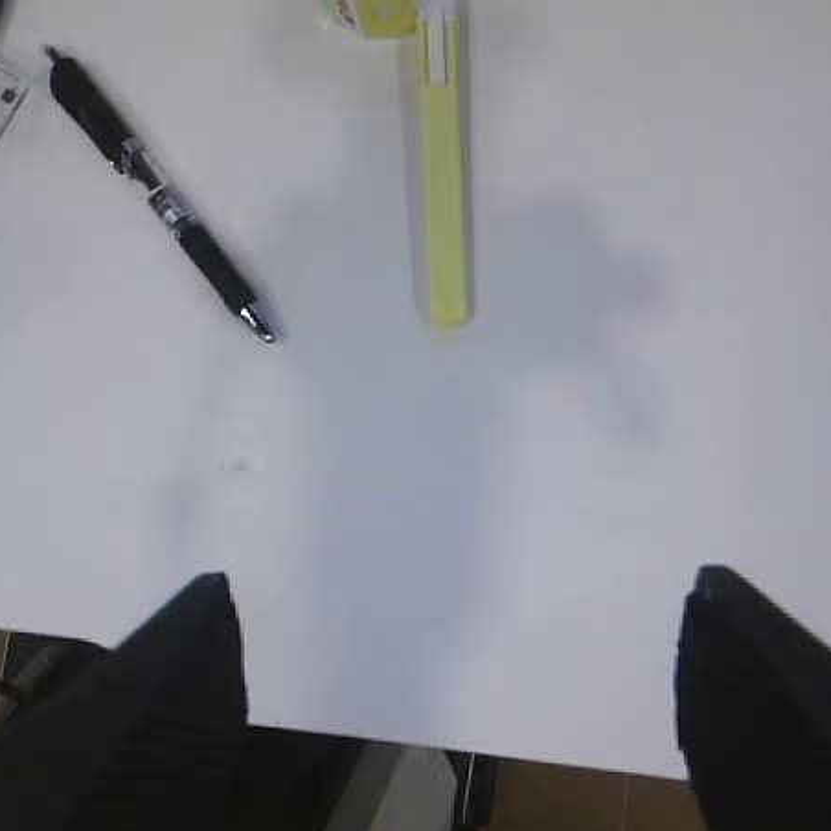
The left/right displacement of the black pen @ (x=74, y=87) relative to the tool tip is six inches left.
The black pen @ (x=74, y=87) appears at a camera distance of fourteen inches.
